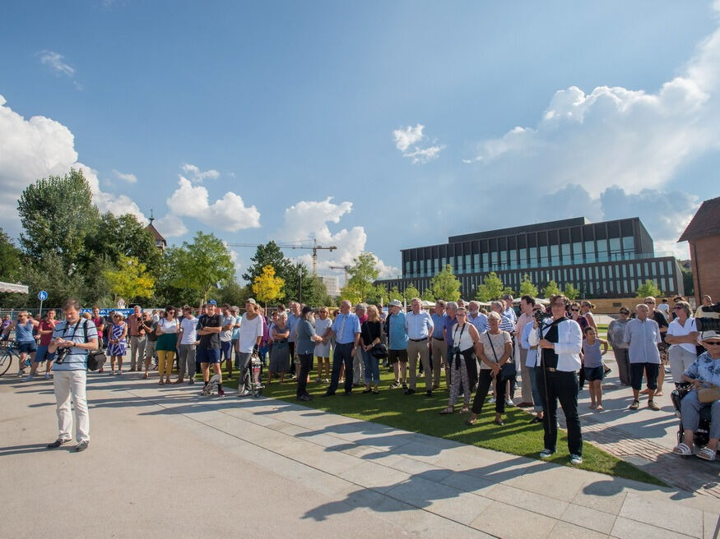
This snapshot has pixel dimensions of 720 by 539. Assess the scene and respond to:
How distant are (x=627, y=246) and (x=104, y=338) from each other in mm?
82834

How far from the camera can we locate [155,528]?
340cm

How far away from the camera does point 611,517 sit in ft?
11.5

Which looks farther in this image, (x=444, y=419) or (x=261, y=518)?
(x=444, y=419)

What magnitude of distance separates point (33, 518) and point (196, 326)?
667cm

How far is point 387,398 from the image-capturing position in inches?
335

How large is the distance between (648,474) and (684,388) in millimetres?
1775

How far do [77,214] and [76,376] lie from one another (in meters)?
51.3

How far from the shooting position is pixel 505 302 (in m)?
11.0

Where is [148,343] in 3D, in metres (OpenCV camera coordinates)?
(-6.51, 2.31, 12.28)

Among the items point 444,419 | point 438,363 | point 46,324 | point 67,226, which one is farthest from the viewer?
point 67,226

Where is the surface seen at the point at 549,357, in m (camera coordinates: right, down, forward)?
(2.48, 1.17, 5.25)

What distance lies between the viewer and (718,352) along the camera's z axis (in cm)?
533

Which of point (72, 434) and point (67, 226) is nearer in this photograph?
point (72, 434)

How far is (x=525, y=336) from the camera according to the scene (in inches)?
303

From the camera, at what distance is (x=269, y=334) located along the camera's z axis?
38.5ft

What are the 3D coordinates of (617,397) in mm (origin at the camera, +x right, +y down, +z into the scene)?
(5601, 2792, 8697)

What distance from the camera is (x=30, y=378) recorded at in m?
11.0

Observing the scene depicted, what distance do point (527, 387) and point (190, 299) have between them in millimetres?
50519

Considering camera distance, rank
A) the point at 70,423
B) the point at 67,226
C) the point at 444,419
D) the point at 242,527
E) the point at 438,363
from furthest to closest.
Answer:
1. the point at 67,226
2. the point at 438,363
3. the point at 444,419
4. the point at 70,423
5. the point at 242,527

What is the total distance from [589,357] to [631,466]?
344 centimetres

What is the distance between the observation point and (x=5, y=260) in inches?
1798

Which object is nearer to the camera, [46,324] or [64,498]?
[64,498]
